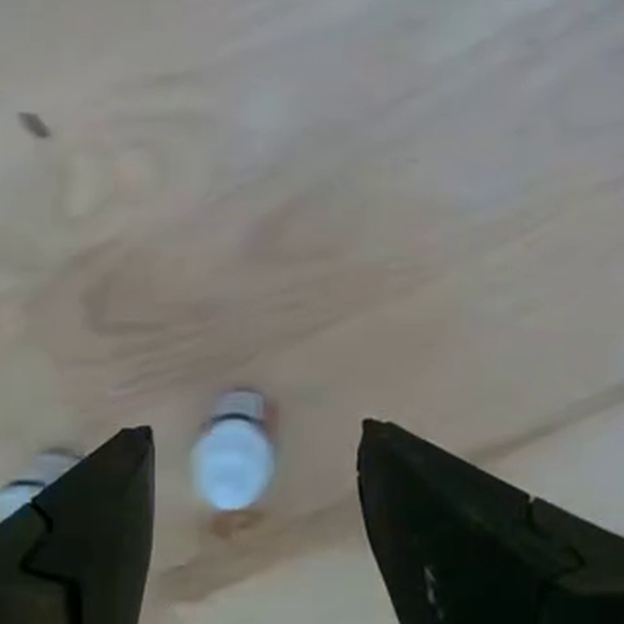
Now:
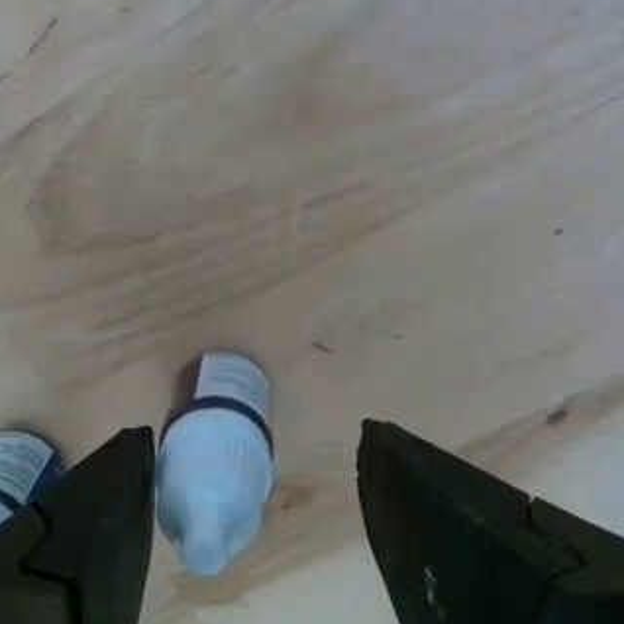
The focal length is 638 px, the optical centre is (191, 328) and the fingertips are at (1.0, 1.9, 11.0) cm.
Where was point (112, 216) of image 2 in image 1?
[155, 306]
